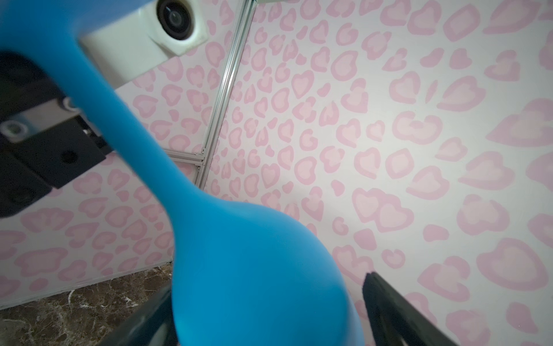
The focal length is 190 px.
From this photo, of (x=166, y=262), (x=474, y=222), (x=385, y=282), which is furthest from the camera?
(x=166, y=262)

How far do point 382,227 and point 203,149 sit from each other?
62.8 centimetres

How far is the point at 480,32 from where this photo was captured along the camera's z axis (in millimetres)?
346

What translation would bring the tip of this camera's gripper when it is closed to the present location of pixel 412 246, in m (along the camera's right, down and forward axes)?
(0.268, 0.080, 0.280)

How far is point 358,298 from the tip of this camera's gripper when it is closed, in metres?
0.424

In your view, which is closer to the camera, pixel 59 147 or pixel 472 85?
pixel 59 147

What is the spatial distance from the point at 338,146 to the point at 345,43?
0.805ft

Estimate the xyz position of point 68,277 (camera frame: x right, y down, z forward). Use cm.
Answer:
(-61.3, 28.8, 57.3)

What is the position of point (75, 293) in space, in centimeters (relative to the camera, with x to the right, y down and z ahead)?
(-54.4, 30.4, 52.5)

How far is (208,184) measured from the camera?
757 mm

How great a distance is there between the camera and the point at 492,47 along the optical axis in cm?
33.5

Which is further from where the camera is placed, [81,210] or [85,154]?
[81,210]

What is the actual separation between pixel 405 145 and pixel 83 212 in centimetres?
84.4

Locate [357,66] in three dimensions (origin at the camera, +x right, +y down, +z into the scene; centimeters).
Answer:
(19.9, -24.4, 46.9)

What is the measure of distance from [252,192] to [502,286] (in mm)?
549

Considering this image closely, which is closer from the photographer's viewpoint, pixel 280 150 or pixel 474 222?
pixel 474 222

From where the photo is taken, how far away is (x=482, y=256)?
1.045 ft

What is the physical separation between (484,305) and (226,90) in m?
0.811

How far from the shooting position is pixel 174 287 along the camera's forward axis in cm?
6.3

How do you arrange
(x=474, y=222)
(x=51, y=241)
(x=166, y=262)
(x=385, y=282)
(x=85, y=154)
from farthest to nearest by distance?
(x=166, y=262), (x=51, y=241), (x=474, y=222), (x=85, y=154), (x=385, y=282)

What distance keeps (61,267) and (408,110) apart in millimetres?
978

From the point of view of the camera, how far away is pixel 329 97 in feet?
1.652

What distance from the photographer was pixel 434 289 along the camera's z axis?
0.349 metres

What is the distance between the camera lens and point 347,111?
473 millimetres

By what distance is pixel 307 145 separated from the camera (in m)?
0.528

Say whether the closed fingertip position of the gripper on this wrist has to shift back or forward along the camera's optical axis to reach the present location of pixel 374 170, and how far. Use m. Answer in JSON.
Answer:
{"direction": "forward", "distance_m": 0.332}

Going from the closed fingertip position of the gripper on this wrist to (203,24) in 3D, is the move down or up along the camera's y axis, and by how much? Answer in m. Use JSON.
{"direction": "up", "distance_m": 0.149}
